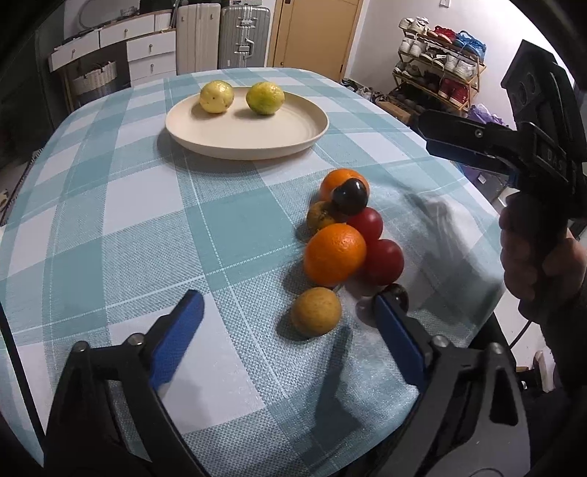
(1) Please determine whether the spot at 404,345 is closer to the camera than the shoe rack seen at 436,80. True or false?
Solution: True
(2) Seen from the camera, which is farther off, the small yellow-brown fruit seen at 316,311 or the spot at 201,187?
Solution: Of the small yellow-brown fruit seen at 316,311 and the spot at 201,187, the more remote from the camera is the spot at 201,187.
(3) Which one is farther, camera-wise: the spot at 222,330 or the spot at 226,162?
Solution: Comparing the spot at 226,162 and the spot at 222,330, the more distant object is the spot at 226,162.
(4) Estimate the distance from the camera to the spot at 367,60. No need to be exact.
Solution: By my estimate, the spot at 367,60 is 71 inches from the camera.
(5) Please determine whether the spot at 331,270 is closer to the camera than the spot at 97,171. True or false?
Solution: True
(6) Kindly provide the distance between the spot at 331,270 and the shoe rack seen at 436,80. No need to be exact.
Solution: The distance from the spot at 331,270 to the shoe rack seen at 436,80 is 73 inches.
